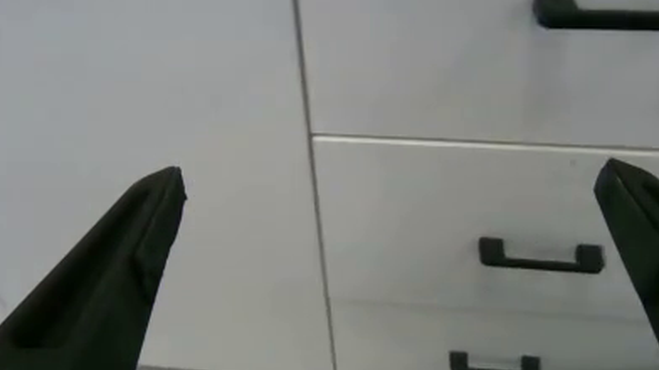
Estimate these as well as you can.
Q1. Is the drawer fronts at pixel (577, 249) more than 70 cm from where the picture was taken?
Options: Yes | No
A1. No

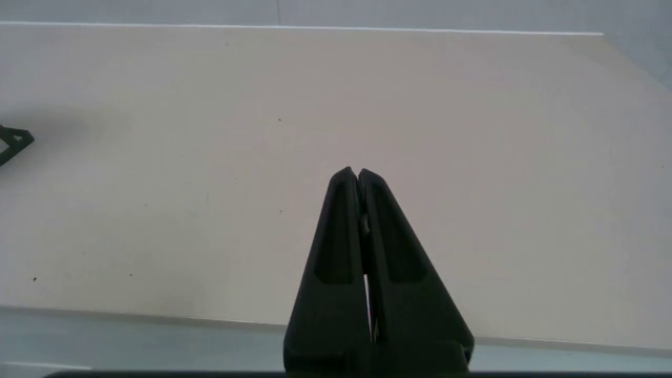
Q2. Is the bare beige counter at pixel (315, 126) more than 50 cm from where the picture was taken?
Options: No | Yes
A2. No

